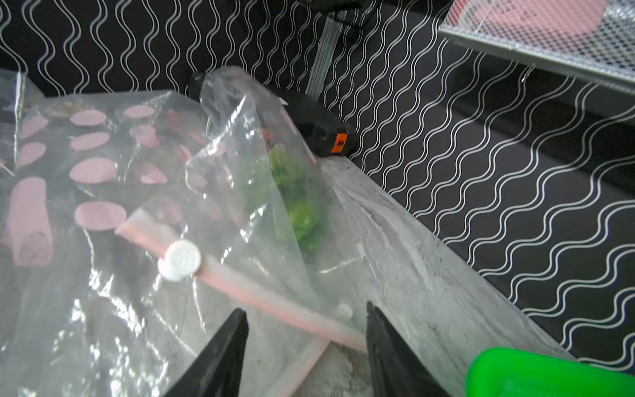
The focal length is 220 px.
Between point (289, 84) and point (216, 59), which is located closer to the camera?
point (216, 59)

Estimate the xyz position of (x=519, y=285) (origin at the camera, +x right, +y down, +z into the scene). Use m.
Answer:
(0.418, 0.168, 0.439)

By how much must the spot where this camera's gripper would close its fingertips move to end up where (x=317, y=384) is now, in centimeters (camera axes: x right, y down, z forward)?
(0.9, 11.2, 10.8)

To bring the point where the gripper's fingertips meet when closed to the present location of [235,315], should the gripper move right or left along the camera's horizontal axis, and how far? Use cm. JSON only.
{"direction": "left", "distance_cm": 2.9}

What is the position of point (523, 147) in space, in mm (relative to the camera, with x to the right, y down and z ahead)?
(398, -81, 410)

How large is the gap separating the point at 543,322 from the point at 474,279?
126 millimetres

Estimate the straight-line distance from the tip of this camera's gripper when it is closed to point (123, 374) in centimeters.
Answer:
17.1

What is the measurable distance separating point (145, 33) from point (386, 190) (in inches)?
25.40

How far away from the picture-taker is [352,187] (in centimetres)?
51.6

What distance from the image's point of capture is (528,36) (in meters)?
0.293

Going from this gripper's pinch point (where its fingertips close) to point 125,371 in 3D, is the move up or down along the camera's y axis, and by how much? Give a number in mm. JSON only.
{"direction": "down", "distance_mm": 73}

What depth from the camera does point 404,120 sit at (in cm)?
55.1

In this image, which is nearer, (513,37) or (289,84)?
(513,37)

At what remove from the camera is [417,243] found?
43.1 cm

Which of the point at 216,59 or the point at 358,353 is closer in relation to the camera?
the point at 358,353

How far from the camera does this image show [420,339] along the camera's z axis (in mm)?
274

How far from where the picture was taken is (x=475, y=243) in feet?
1.578

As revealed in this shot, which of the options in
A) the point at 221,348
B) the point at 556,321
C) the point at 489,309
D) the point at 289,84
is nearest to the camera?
the point at 221,348

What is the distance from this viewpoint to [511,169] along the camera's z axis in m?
0.426

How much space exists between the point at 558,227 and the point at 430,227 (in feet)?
0.675

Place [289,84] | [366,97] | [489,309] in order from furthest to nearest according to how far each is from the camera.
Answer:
[289,84] → [366,97] → [489,309]

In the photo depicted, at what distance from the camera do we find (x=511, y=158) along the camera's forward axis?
0.423m

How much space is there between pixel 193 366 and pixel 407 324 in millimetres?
293

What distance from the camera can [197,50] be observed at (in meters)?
0.526

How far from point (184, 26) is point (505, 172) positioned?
2.382 feet

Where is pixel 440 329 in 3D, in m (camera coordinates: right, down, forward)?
(0.177, 0.168, 0.296)

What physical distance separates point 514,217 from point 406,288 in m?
0.291
